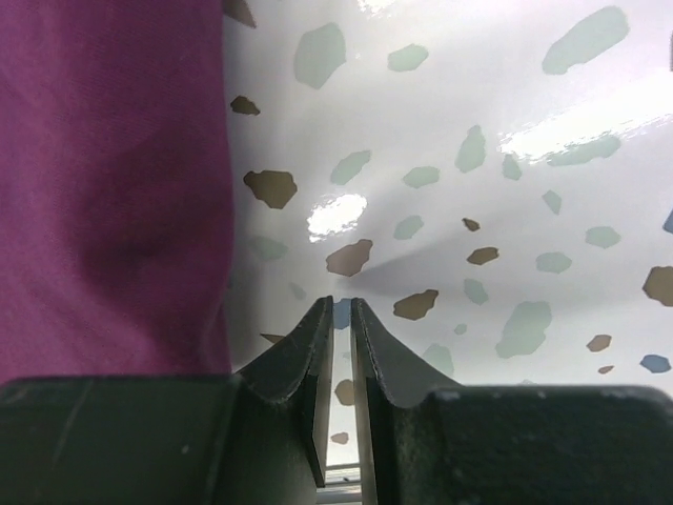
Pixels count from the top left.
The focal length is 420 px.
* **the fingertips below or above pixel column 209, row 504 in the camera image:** above
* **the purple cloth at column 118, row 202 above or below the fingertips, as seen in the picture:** above
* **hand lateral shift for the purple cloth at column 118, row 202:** 2.6 in left
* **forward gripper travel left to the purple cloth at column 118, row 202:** 0.4 in
